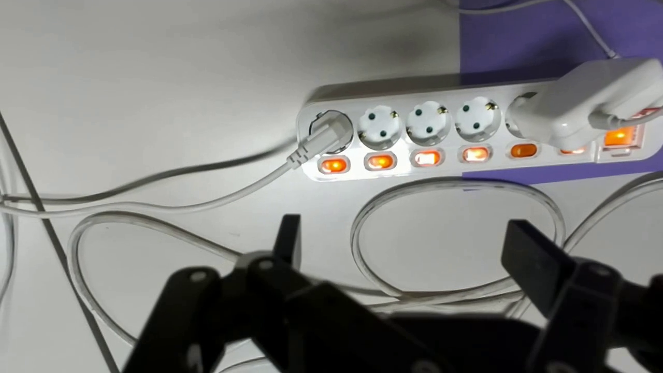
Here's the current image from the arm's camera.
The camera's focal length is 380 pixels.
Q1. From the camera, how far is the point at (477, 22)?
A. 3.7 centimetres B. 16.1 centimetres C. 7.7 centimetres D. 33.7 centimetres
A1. D

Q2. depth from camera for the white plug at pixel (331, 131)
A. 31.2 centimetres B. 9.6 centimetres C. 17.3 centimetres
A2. A

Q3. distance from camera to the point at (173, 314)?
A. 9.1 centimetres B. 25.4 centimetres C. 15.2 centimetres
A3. A

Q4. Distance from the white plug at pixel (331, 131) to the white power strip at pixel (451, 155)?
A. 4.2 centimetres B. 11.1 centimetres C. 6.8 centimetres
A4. B

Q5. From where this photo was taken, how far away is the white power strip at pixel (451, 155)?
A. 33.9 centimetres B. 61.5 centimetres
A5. A

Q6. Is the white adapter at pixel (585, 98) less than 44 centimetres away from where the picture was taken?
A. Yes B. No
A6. A

